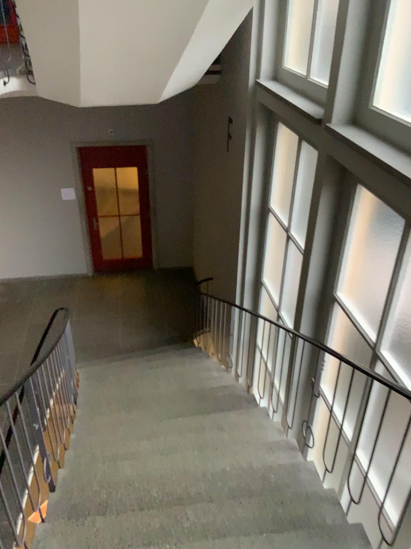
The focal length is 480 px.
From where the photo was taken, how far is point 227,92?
4843mm

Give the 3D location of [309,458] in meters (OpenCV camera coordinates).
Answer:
(0.67, 1.19, 3.12)

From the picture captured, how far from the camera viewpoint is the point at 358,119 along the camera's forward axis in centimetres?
285

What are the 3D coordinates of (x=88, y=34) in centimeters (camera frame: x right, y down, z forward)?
(-77, -158, 313)

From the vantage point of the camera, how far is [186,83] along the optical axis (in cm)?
430

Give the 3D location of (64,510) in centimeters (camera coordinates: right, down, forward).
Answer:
(-76, 127, 260)

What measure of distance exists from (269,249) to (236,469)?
2243mm

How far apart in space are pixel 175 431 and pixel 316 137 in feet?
7.95

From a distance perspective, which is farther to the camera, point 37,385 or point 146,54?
point 146,54

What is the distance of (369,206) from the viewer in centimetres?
298

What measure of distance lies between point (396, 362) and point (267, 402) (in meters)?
1.66

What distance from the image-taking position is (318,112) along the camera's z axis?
318 centimetres

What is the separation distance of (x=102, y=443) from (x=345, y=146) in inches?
105

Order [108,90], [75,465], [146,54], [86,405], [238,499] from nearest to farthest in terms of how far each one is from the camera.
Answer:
[238,499]
[75,465]
[146,54]
[108,90]
[86,405]

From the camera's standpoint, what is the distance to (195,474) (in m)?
3.00

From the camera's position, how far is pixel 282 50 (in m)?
4.09

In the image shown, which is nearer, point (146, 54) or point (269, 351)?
point (146, 54)

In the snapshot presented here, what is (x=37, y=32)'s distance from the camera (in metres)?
3.18

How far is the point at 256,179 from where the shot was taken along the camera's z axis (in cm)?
476

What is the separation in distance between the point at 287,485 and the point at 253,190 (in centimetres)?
284

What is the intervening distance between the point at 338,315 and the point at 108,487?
1.90 meters

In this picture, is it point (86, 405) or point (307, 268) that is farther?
point (86, 405)

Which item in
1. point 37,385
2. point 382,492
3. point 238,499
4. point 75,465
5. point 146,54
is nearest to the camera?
point 382,492
